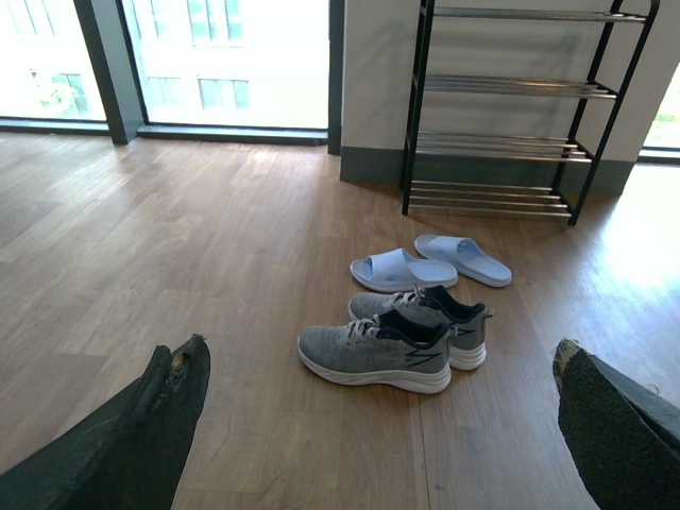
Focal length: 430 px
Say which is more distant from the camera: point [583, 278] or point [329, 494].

point [583, 278]

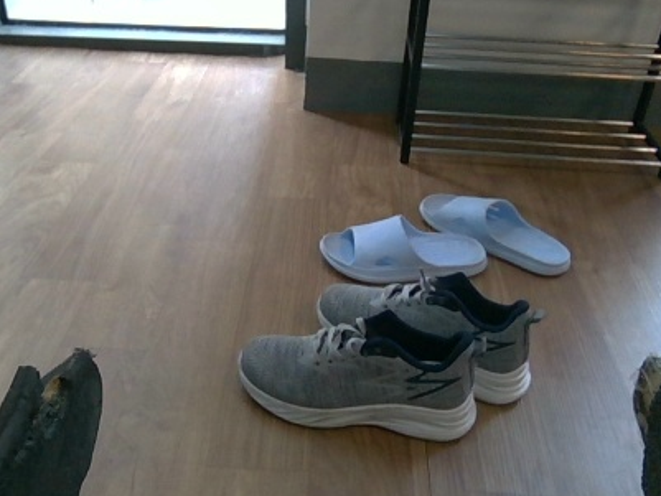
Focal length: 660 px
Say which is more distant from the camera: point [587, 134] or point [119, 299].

point [587, 134]

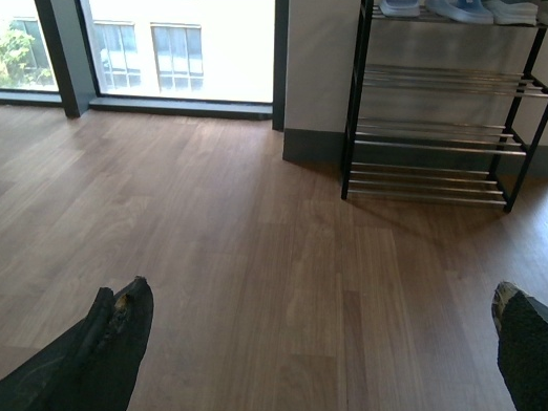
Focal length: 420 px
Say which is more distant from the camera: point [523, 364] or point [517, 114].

point [517, 114]

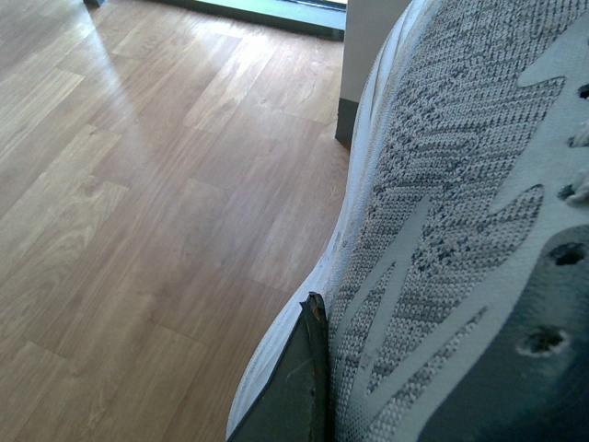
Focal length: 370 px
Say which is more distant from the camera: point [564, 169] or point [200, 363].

point [200, 363]

